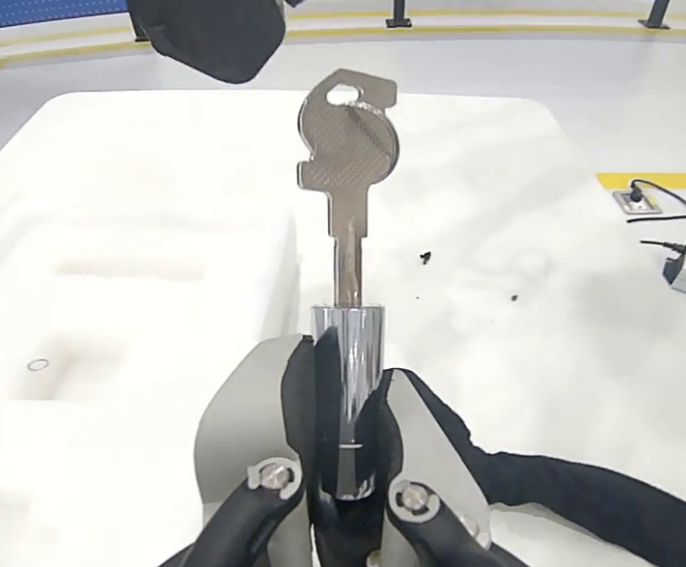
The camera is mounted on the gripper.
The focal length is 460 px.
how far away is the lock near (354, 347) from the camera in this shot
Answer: 11.0 centimetres.
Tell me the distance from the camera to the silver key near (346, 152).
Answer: 11.6 centimetres.
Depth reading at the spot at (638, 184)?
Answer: 163.5 centimetres.
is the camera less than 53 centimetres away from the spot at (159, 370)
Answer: Yes.
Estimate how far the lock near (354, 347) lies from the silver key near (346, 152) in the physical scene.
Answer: 4.6 centimetres.
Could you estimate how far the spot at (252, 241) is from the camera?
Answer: 31.8 centimetres.
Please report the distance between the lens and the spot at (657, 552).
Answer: 18.5 centimetres.
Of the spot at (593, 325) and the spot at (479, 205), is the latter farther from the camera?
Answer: Yes.
